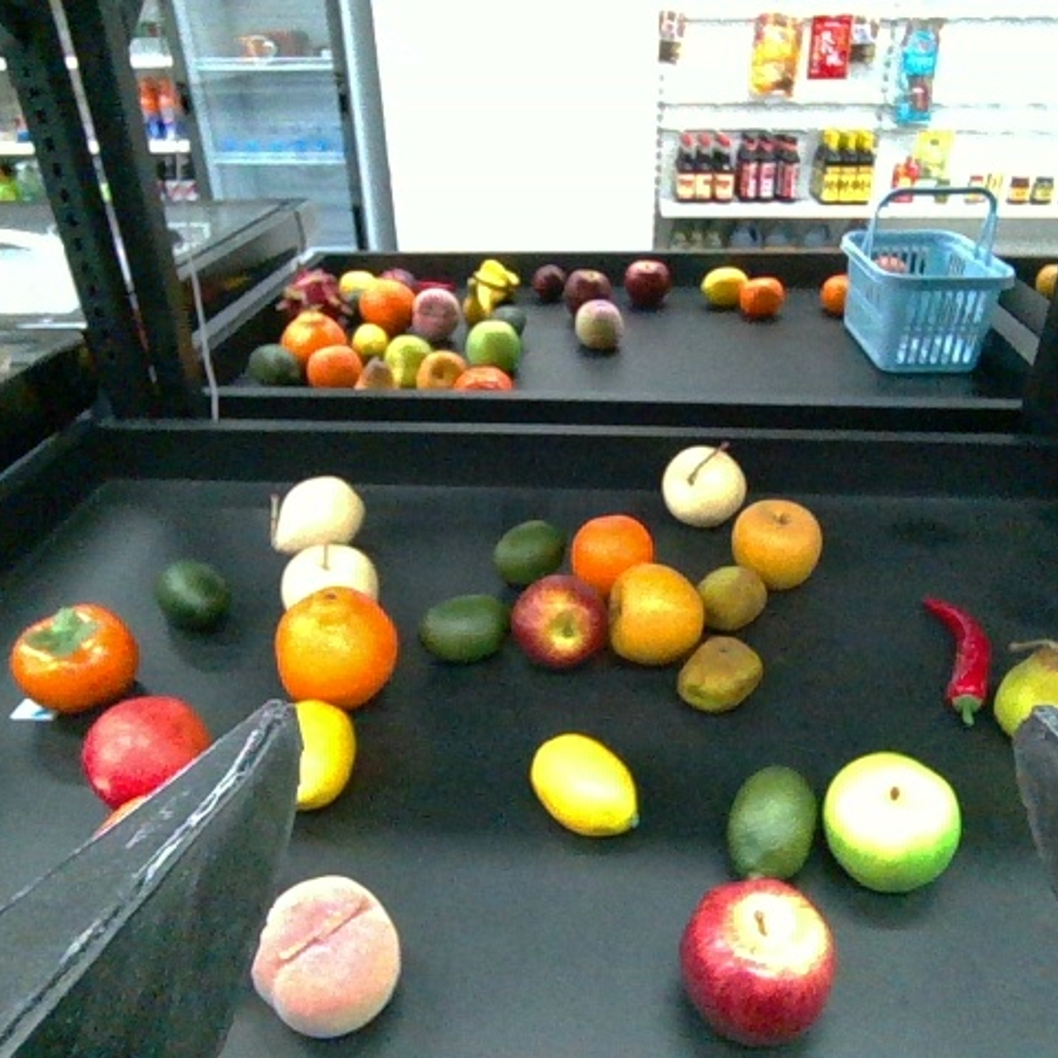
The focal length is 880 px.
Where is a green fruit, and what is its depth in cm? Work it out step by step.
Pixel: (772, 821)
Edges: (728, 822), (816, 822)
Size in pixels = 816 - 728 = 88 px
Actual size ~ 5.8 cm
Depth = focal length * actual size / size in pixels = 880 * 5.8 / 88 = 58.0 cm
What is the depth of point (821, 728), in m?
0.700
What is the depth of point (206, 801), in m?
0.081
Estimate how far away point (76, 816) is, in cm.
62.5
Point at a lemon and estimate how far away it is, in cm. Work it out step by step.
Pixel: (585, 787)
Edges: (542, 745), (629, 832)
Size in pixels = sqrt((629 - 542)**2 + (832 - 745)**2) = 123 px
Actual size ~ 8.8 cm
Depth = focal length * actual size / size in pixels = 880 * 8.8 / 123 = 63.0 cm
